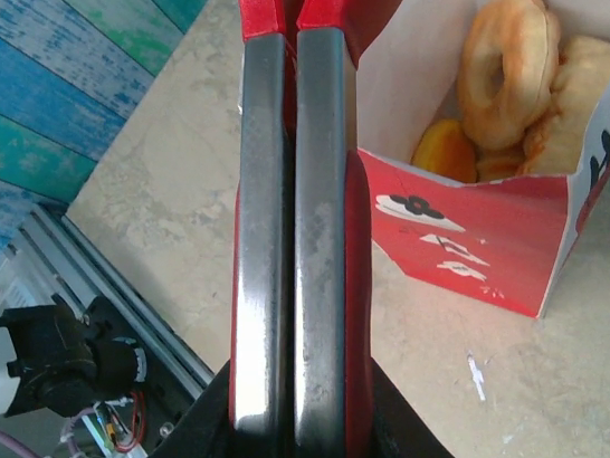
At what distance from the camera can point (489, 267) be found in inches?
9.35

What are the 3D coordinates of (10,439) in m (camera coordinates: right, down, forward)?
(-0.230, 0.164, 0.332)

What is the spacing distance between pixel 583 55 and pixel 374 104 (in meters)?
0.142

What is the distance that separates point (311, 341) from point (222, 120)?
497 mm

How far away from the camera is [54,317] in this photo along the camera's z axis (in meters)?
0.381

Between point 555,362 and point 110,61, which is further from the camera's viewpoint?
point 110,61

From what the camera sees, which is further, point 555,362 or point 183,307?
point 183,307

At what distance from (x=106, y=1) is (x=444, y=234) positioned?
572 millimetres

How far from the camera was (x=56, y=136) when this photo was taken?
0.607m

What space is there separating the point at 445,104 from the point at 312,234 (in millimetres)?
342

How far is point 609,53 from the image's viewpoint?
0.937 ft

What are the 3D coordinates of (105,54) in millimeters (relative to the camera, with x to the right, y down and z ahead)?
(-278, -243, 598)

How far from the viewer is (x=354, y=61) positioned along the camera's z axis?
7.7 cm

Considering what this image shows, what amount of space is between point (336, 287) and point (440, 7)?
0.976 feet

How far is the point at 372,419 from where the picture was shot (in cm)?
6.6

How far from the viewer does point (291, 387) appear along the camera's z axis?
0.067 m

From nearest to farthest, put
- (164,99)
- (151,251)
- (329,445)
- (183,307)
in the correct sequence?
(329,445) < (183,307) < (151,251) < (164,99)

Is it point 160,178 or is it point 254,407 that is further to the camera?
point 160,178

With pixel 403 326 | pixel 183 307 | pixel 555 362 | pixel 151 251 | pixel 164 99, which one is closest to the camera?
pixel 555 362

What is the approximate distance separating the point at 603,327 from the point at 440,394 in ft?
0.415

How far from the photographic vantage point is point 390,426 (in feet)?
0.209

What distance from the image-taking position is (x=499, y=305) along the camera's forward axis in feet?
1.108

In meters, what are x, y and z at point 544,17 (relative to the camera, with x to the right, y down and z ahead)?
(0.145, -0.128, 0.266)
